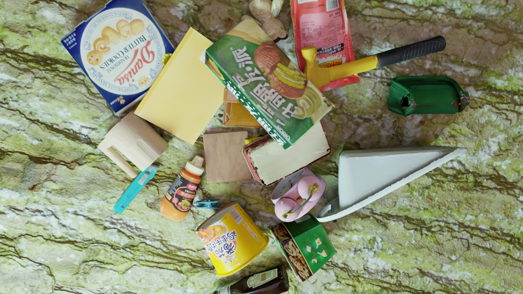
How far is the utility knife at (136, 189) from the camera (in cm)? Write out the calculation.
Edge pixels: (155, 164), (114, 211)
Physical span across the line of sight ≈ 14.0 cm
Span in the image = √((155 - 114)² + (211 - 164)²) = 62 px
Focal length ≈ 370 px
Distance from the camera = focal length × physical span / span in the image = 370 × 14.0 / 62 = 83.5 cm
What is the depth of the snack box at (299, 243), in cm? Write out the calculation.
Edge pixels: (281, 223), (310, 276)
Physical span across the line of sight ≈ 13.6 cm
Span in the image = √((310 - 281)² + (276 - 223)²) = 60 px
Distance from the camera = focal length × physical span / span in the image = 370 × 13.6 / 60 = 83.9 cm
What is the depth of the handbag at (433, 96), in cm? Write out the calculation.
Edge pixels: (388, 96), (468, 96)
Physical span across the line of sight ≈ 16.0 cm
Span in the image = 468 - 388 = 80 px
Distance from the camera = focal length × physical span / span in the image = 370 × 16.0 / 80 = 74.0 cm
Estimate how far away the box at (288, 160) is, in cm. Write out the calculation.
Edge pixels: (249, 169), (325, 133)
Physical span across the line of sight ≈ 17.2 cm
Span in the image = √((325 - 249)² + (169 - 133)²) = 84 px
Distance from the camera = focal length × physical span / span in the image = 370 × 17.2 / 84 = 75.8 cm
